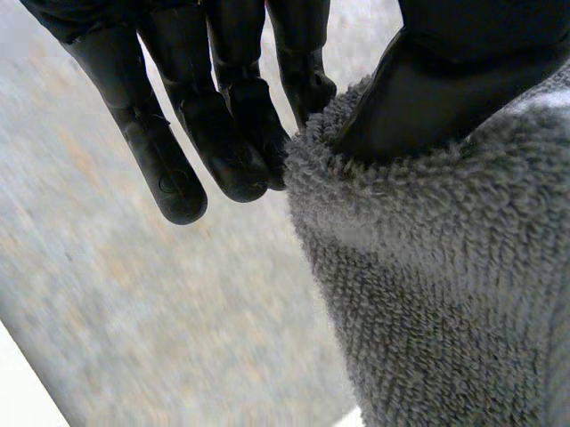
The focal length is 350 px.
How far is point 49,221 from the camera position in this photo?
0.546 meters

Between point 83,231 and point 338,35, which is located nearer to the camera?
point 83,231

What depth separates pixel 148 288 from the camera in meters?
0.554

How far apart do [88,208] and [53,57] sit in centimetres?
26.4

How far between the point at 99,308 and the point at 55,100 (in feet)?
1.132

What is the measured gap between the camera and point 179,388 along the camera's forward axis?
0.542 metres

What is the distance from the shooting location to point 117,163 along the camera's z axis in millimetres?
571

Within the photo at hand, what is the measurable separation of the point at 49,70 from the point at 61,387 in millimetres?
505

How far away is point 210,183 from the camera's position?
58.8 centimetres

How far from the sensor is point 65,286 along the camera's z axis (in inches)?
21.15

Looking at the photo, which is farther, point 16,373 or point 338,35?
point 338,35

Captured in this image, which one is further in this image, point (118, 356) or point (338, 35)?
point (338, 35)

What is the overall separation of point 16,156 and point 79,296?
0.246 meters

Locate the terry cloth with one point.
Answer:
(446,294)

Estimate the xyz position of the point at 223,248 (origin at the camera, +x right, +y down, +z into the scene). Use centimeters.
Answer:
(-10.4, 5.3, 57.9)

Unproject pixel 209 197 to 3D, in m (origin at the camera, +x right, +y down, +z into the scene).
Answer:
(-0.128, -0.031, 0.587)

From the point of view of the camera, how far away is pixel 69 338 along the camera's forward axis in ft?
1.735

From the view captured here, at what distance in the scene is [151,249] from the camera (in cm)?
56.3
